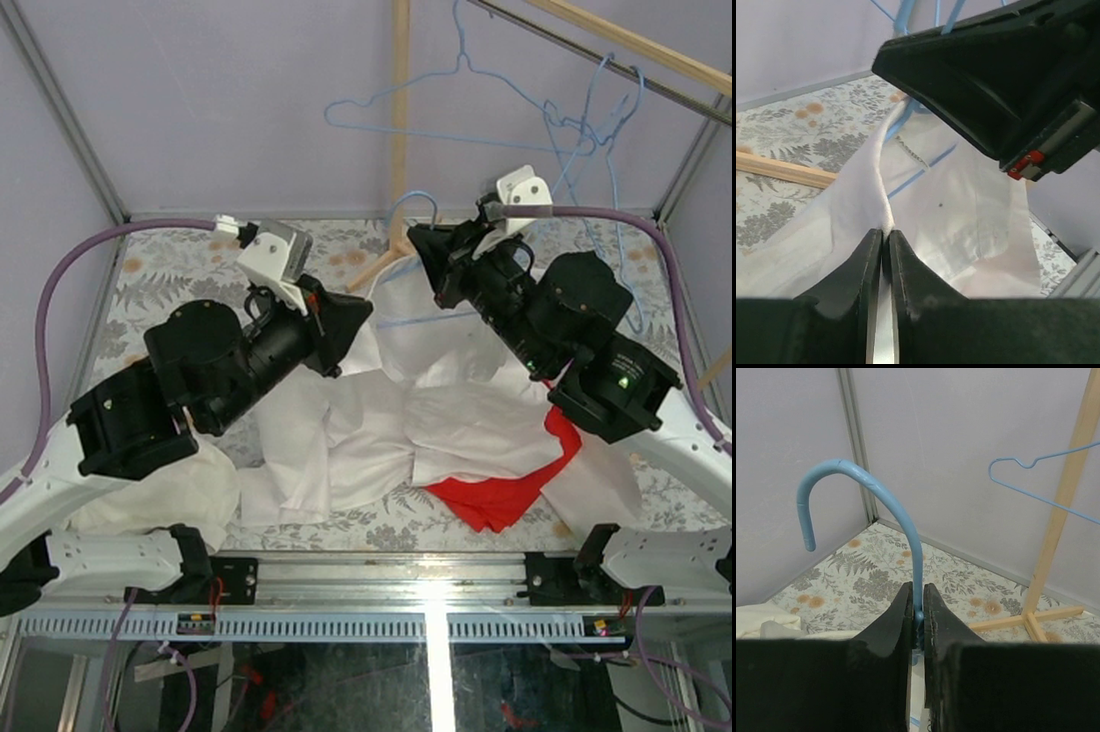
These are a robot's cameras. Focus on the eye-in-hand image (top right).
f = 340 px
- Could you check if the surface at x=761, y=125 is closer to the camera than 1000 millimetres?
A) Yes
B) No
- A
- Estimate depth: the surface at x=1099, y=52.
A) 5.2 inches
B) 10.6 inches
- A
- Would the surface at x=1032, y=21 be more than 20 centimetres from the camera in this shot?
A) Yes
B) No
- B
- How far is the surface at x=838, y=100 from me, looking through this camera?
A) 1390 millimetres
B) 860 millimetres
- B
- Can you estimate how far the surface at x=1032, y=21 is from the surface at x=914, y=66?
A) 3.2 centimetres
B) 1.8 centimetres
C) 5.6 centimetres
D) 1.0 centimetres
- C
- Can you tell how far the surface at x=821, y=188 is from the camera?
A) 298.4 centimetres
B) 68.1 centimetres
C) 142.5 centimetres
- B
